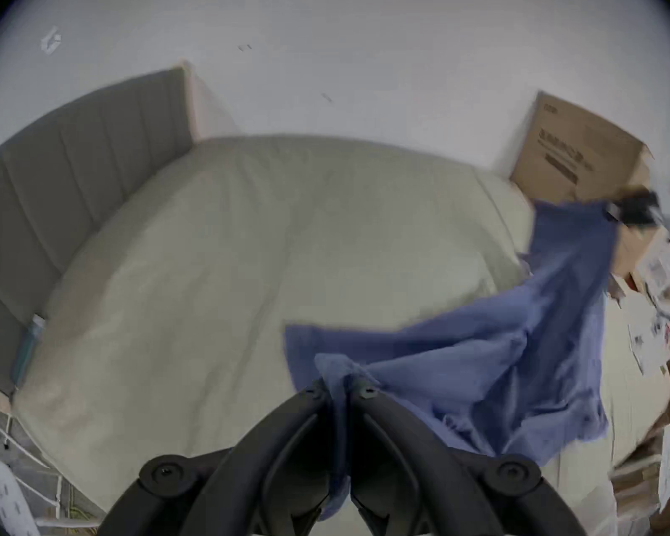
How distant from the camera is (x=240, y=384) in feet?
0.775

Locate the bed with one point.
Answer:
(220, 261)

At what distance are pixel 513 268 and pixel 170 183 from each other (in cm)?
91.7

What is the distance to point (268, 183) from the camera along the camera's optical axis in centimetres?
56.1

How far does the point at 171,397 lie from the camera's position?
0.684ft

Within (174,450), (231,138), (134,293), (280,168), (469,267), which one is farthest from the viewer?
(231,138)

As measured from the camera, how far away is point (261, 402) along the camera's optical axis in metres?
0.226

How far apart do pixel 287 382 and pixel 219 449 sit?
0.360 ft

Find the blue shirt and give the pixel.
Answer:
(481,375)

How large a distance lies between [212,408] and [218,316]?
0.124m

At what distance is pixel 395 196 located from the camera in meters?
0.568

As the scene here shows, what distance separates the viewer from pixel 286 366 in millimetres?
259

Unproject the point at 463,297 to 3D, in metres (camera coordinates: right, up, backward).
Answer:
(0.214, -0.046, -0.358)

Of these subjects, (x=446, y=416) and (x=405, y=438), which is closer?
(x=405, y=438)

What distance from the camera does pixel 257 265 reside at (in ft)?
1.200

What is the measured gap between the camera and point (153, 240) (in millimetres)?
393

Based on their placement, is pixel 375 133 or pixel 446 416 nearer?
pixel 446 416

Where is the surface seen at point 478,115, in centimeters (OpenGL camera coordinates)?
(61.6, 67.4, -78.5)

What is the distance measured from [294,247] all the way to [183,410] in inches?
11.65
